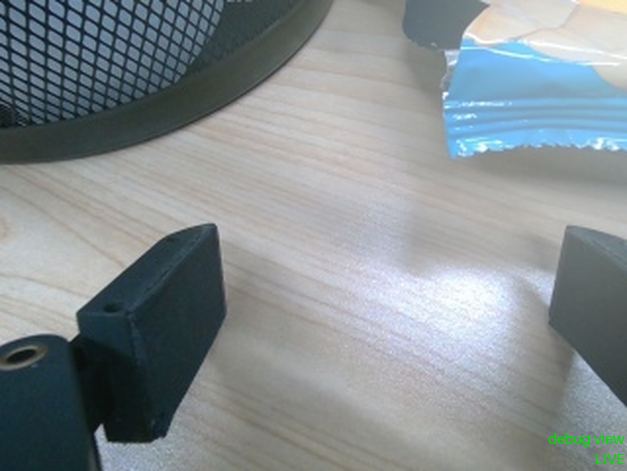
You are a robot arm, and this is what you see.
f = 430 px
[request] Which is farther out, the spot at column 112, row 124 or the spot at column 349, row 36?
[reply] spot at column 349, row 36
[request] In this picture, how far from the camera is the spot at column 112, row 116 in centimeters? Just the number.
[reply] 12.9
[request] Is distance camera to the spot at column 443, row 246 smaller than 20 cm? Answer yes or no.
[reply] Yes.
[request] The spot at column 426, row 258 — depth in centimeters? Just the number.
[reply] 11.7
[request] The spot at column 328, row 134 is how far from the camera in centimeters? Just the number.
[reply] 13.9
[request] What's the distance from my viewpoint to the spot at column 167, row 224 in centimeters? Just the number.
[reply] 12.7
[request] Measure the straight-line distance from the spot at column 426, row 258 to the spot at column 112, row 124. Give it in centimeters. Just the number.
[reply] 10.0
